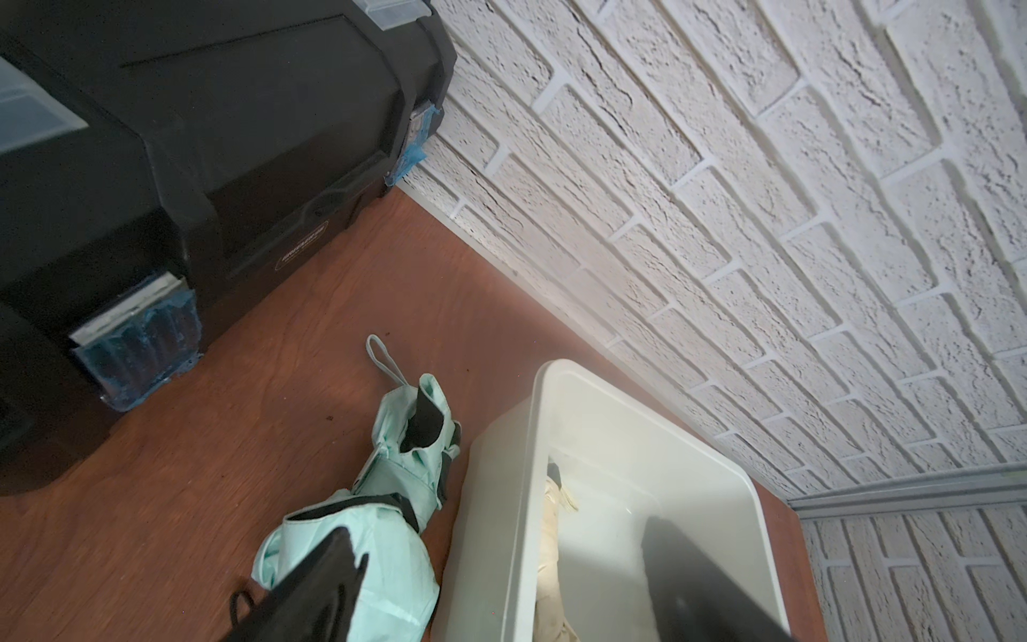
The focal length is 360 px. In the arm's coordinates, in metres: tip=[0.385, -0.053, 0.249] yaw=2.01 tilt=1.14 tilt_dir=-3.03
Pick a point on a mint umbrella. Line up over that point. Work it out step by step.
Mint umbrella: pixel (390, 545)
Going straight down, the gripper lands at: (315, 562)
Error right in the picture ≈ 0.023 m
Error up in the picture ≈ 0.007 m
Picture right, in the arm's axes = (cos(yaw), sin(yaw)) = (cos(2.01), sin(2.01)) = (-0.425, 0.905)
Picture up, in the arm's axes = (-sin(yaw), cos(yaw)) = (-0.905, -0.425)
Move = error right * picture right + error up * picture up = 0.023 * (-0.425, 0.905) + 0.007 * (-0.905, -0.425) = (-0.016, 0.018) m
Goal = tip + move = (0.385, -0.053) + (-0.016, 0.018) = (0.369, -0.035) m
Distance to move = sqrt((-0.016)^2 + 0.018^2) = 0.024 m
Lined up before the move (within 0.02 m)? 0.024 >= 0.02, so no
